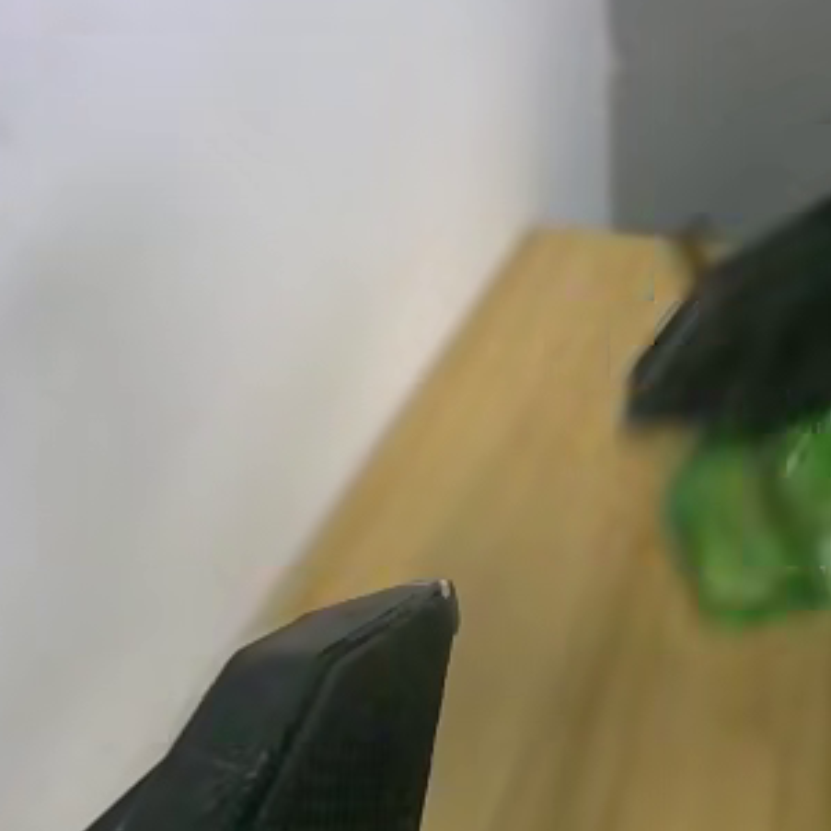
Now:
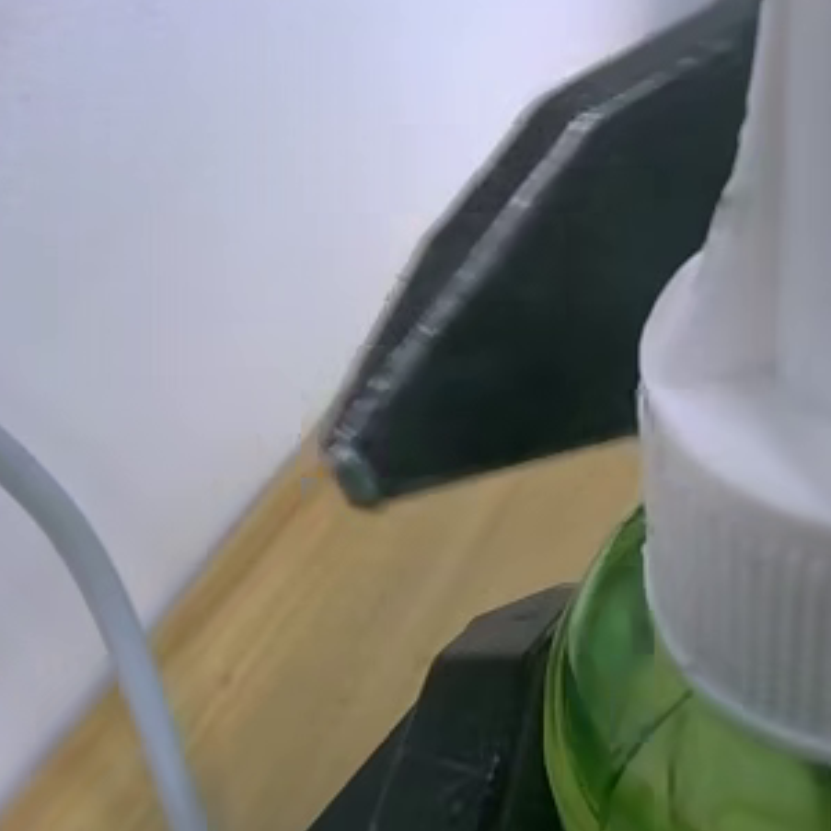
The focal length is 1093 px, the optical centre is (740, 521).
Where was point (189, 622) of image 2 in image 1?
out of view
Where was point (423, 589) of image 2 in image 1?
out of view
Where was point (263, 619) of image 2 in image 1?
out of view
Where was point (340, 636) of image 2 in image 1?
out of view
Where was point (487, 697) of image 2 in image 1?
on the gripper
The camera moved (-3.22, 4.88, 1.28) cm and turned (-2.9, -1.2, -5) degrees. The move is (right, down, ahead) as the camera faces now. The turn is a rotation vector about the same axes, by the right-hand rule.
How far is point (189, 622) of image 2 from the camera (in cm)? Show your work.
Match in image 1: out of view, so can't triangulate
Depth by eye ~ 27.9 cm
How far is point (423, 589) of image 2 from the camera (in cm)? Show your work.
Match in image 1: out of view, so can't triangulate
Depth by eye ~ 29.7 cm
